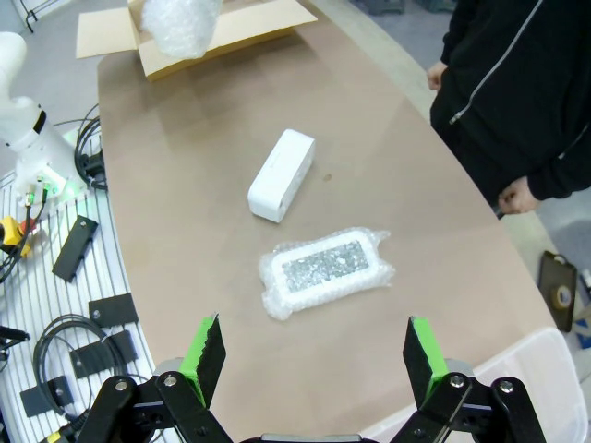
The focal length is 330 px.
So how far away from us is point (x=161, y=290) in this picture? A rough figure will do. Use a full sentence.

The camera sees point (x=161, y=290) at a depth of 18 inches.

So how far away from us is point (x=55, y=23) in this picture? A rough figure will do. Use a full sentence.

The camera sees point (x=55, y=23) at a depth of 92 inches.

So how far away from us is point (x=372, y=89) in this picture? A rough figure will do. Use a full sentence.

The camera sees point (x=372, y=89) at a depth of 25 inches.

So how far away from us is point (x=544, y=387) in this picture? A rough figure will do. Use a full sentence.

The camera sees point (x=544, y=387) at a depth of 14 inches.

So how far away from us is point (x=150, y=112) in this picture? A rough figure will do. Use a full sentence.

The camera sees point (x=150, y=112) at a depth of 24 inches.

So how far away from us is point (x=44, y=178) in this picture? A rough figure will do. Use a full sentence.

The camera sees point (x=44, y=178) at a depth of 25 inches.

